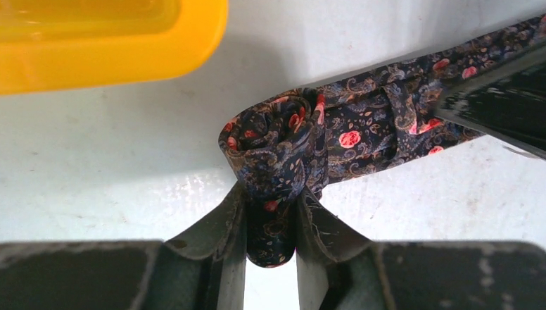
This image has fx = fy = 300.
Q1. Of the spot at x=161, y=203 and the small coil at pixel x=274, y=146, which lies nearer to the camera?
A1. the small coil at pixel x=274, y=146

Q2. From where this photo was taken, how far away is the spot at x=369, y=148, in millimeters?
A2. 173 millimeters

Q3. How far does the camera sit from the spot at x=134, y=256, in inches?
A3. 1.4 inches

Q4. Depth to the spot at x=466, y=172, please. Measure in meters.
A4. 0.227 meters

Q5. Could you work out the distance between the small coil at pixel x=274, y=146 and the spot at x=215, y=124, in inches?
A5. 2.2 inches

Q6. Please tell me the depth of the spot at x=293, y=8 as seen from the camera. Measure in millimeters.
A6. 144 millimeters

